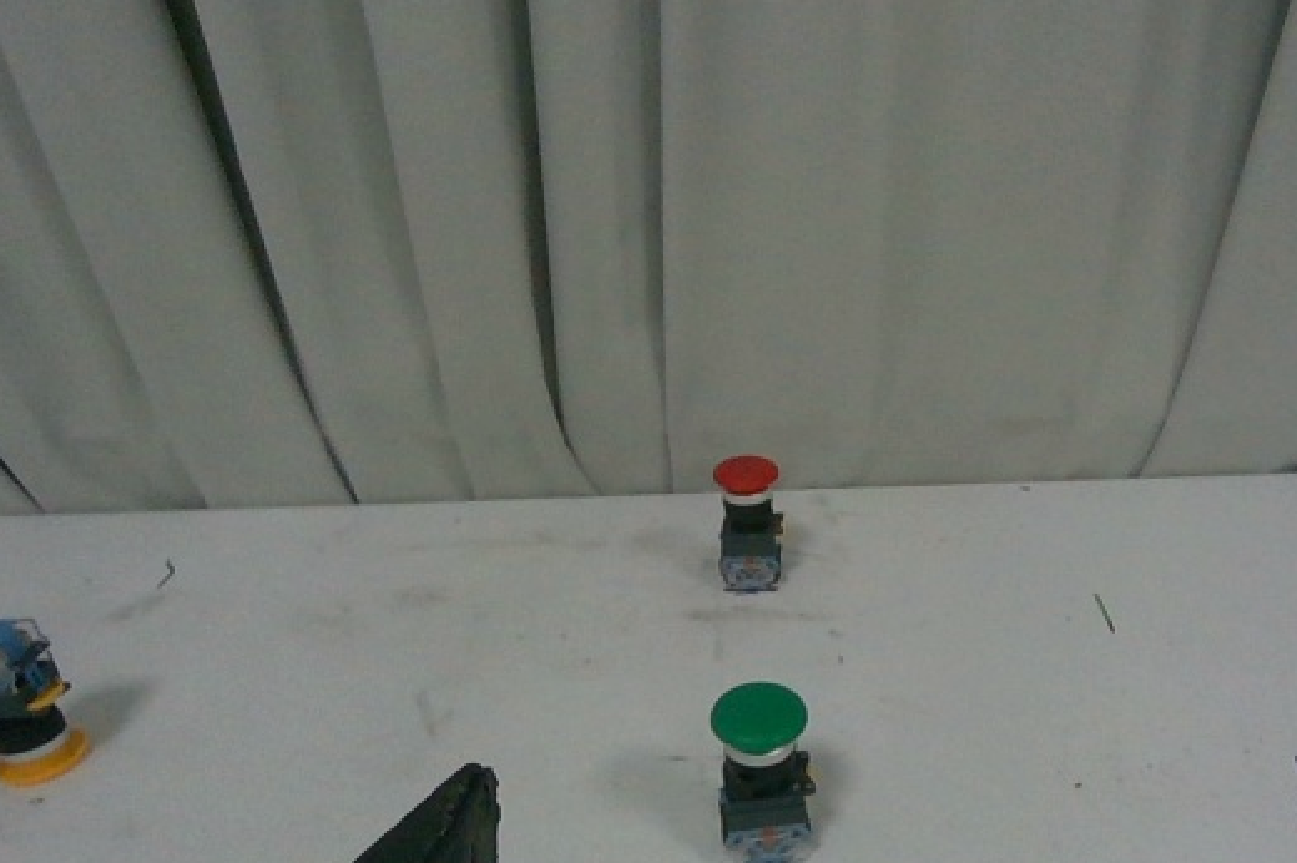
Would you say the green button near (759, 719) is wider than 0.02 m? yes
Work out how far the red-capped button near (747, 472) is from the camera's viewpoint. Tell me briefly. About 0.57 m.
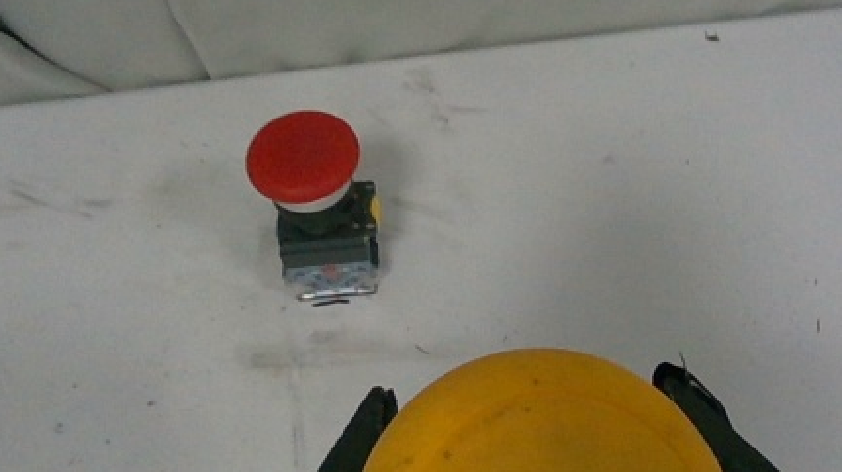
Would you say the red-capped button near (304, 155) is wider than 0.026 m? yes
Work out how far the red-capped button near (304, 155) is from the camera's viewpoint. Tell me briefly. About 0.26 m.
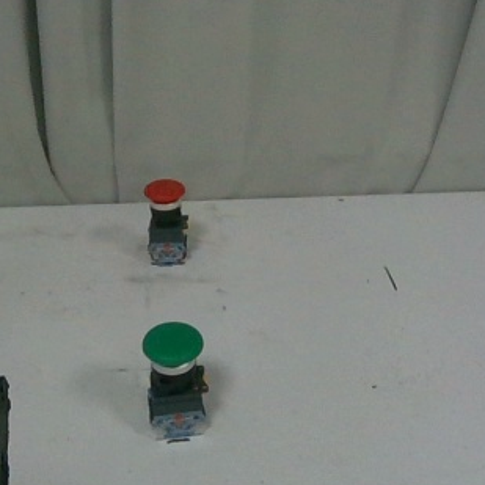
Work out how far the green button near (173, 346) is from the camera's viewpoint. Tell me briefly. About 0.38 m.
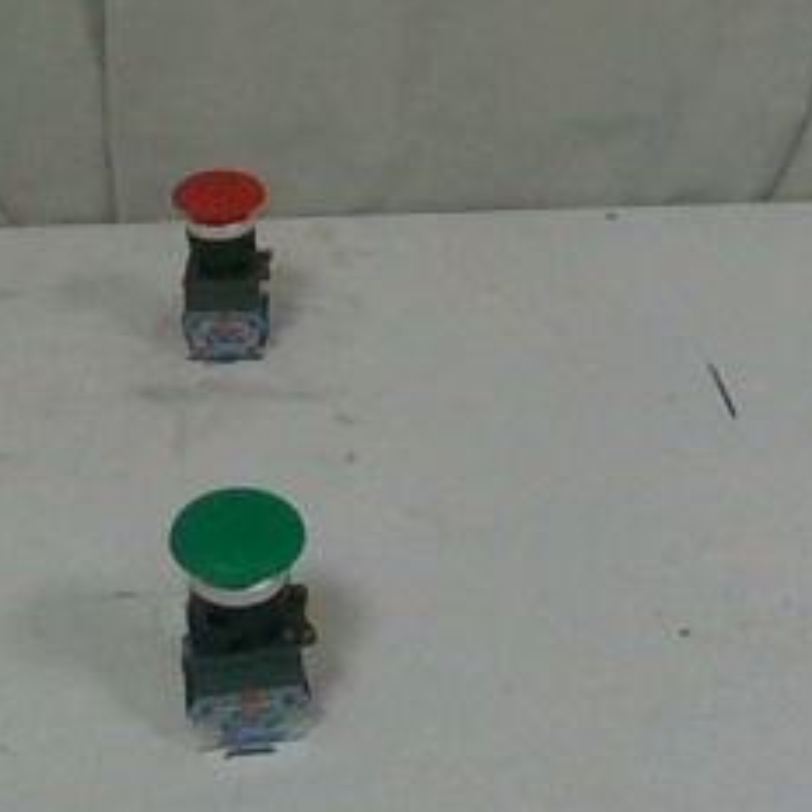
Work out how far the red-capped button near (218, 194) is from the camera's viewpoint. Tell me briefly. About 0.57 m.
